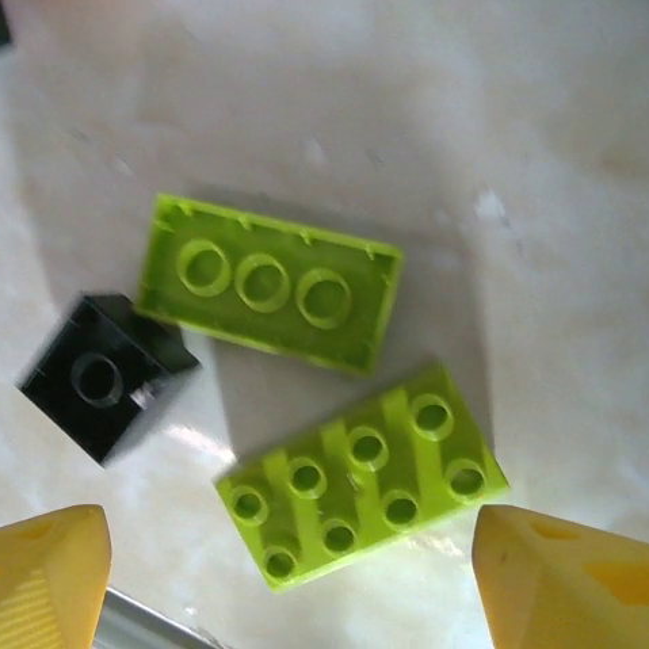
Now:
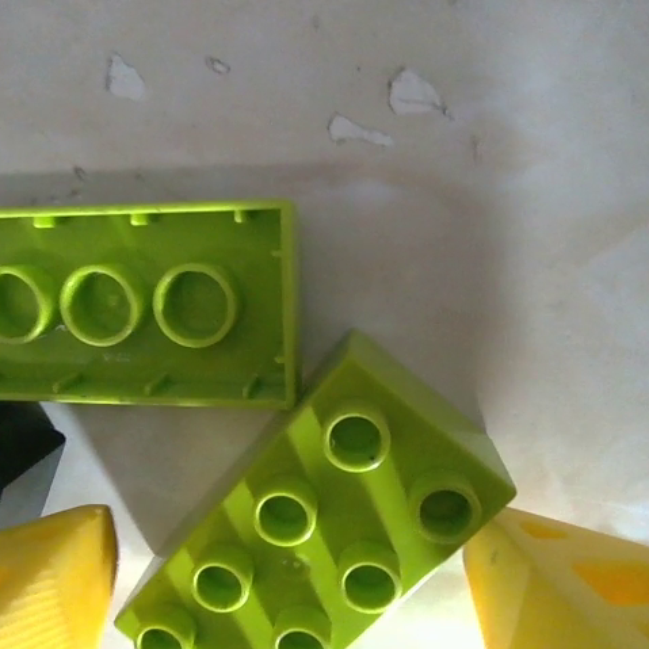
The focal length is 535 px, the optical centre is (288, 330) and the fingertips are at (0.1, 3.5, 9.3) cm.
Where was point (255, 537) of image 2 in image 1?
[337, 457]
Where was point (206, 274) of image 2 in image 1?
[340, 284]
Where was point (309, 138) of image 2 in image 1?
[418, 217]
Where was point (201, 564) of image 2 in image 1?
[303, 462]
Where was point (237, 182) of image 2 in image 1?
[367, 231]
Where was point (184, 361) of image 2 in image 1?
[304, 332]
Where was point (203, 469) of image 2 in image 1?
[287, 410]
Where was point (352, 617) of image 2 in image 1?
[379, 528]
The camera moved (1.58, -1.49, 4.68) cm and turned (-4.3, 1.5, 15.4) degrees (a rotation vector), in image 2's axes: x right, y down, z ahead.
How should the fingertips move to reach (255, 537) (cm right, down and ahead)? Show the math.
In image 1: (337, 457)
Lens distortion: small
Without the rotation = (337, 457) rotated by (4.3, -1.5, -15.4) degrees = (349, 400)
Disparity in y = 400 − 537 = -137 px
Pixels from centre = 400 − 330 = 70 px
Depth = (focal length × move down − pixels from centre × move ahead) / disparity = (535 × (-1.49) − 70 × 4.68) / (-137) = (-797.15 − 327.6) / (-137) = -1124.75 / (-137) = 8.2 cm
Right of the camera = (x − centre x) × depth / focal length = (255 − 288) × 8.2 / 535 = -0.5 cm
Down from the camera = (y − centre y) × depth / focal length = (537 − 330) × 8.2 / 535 = 3.2 cm
From the fingertips = (right, down, depth) − fingertips = (-0.5, 3.2, 8.2) − (0.1, 3.5, 9.3) = (-0.6, -0.3, -1.1) cm
Would closing now pinch that exact spot? yes
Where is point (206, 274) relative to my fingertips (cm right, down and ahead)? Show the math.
In image 1: (340, 284)
Lens distortion: small
Without the rotation = (340, 284) rotated by (4.3, -1.5, -15.4) degrees = (307, 233)
Disparity in x = 307 − 206 = 101 px
Pixels from centre = 307 − 288 = 19 px
Depth = (focal length × move right − pixels from centre × move ahead) / disparity = (535 × 1.58 − 19 × 4.68) / 101 = (845.3 − 88.92) / 101 = 756.38 / 101 = 7.5 cm
Right of the camera = (x − centre x) × depth / focal length = (206 − 288) × 7.5 / 535 = -1.1 cm
Down from the camera = (y − centre y) × depth / focal length = (274 − 330) × 7.5 / 535 = -0.8 cm
From the fingertips = (right, down, depth) − fingertips = (-1.1, -0.8, 7.5) − (0.1, 3.5, 9.3) = (-1.2, -4.3, -1.8) cm
Would closing now pinch that exact spot? no
